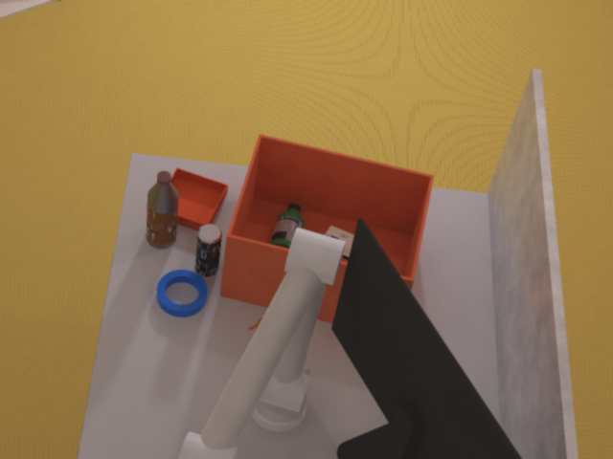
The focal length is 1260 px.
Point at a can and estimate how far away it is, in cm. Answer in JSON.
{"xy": [208, 250], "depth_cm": 272.8}
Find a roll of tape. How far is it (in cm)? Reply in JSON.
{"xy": [181, 308], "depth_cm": 272.5}
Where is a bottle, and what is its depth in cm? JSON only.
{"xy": [162, 212], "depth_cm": 274.0}
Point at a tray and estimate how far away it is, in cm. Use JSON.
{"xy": [197, 198], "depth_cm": 294.3}
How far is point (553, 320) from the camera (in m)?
2.344
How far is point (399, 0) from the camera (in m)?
4.440
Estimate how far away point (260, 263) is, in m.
2.661
